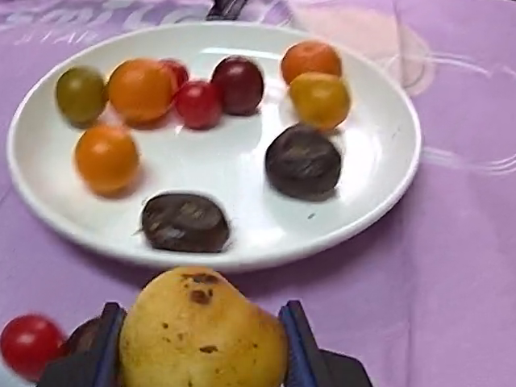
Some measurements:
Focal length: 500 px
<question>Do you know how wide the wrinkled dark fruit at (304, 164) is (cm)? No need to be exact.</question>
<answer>4</answer>
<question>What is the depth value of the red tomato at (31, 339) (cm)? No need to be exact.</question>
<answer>19</answer>
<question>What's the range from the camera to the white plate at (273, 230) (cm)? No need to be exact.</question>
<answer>26</answer>
